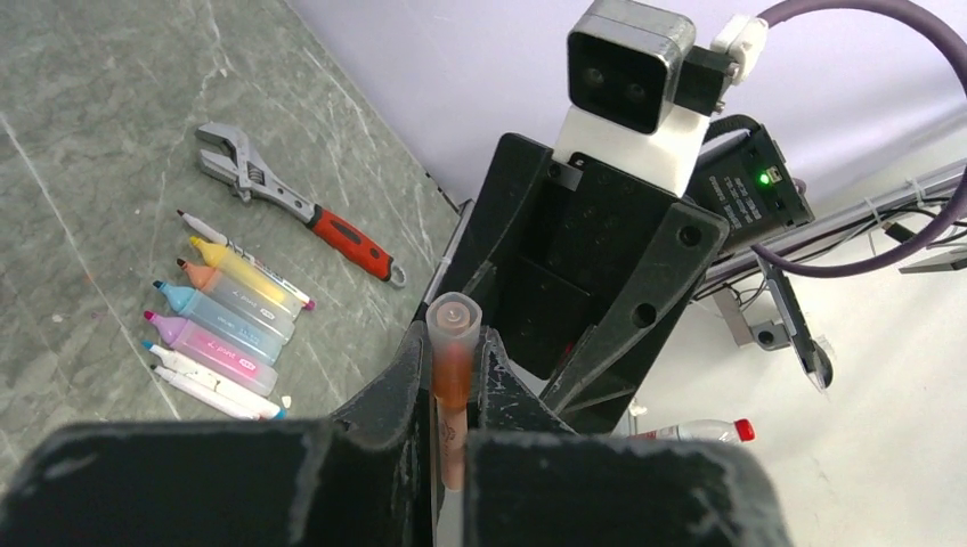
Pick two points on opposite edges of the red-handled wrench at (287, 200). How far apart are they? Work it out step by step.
True size ~ 24.9 cm
Endpoints: (196, 132), (402, 286)
Size in pixels = sqrt((402 - 196)**2 + (286 - 132)**2) = 257 px
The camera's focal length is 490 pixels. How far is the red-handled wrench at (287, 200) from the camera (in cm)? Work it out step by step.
Depth = focal length * true size / size in pixels = 490 * 24.9 / 257 = 47.5 cm
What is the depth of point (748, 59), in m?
0.181
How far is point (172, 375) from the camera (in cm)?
33.2
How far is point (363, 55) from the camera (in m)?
0.708
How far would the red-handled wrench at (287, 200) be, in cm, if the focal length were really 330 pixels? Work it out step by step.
Depth = focal length * true size / size in pixels = 330 * 24.9 / 257 = 32.0 cm
